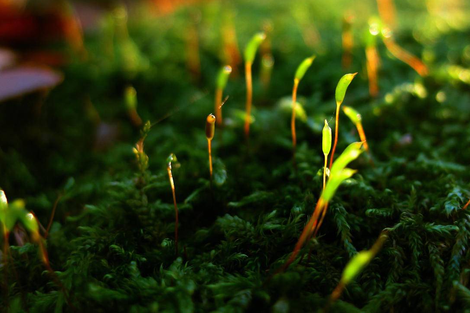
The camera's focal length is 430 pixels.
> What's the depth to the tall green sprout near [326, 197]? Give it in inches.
About 2.0 inches
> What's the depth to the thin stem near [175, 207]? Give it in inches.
About 2.4 inches
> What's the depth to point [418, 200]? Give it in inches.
About 2.6 inches
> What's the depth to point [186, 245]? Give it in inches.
About 2.5 inches
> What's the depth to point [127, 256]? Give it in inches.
About 2.4 inches
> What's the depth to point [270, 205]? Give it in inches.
About 2.7 inches
